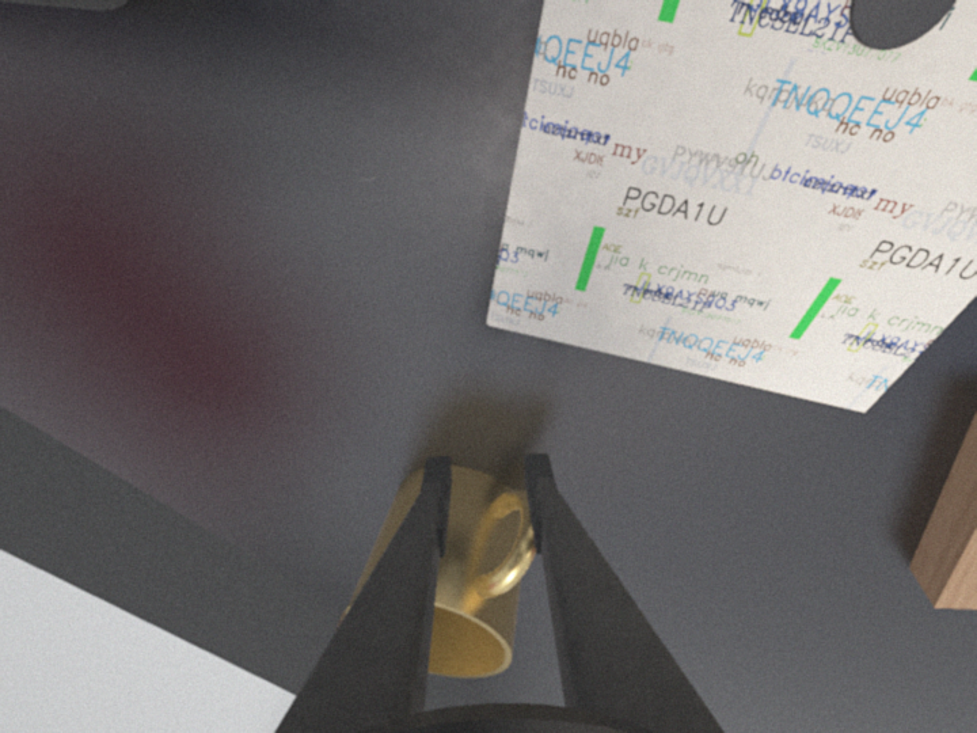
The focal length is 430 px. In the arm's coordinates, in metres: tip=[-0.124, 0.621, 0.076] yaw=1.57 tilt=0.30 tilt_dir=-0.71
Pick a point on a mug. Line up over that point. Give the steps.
Mug: pixel (467, 569)
Going straight down, the gripper lands at: (508, 381)
Offset right in the picture ~ -0.011 m
Offset up in the picture ~ -0.070 m
Picture right, in the arm's axes = (cos(yaw), sin(yaw)) = (cos(1.57), sin(1.57)) = (0.001, 1.000)
Picture up, in the arm's axes = (-sin(yaw), cos(yaw)) = (-1.000, 0.001)
Move = offset right * picture right + offset up * picture up = -0.011 * (0.001, 1.000) + (-0.070) * (-1.000, 0.001) = (0.070, -0.011) m
New position = tip + move = (-0.124, 0.621) + (0.070, -0.011) = (-0.054, 0.610) m
Distance to move = sqrt(0.070**2 + (-0.011)**2) = 0.071 m
Lined up to begin with (within 0.02 m)? 0.071 >= 0.02, so no
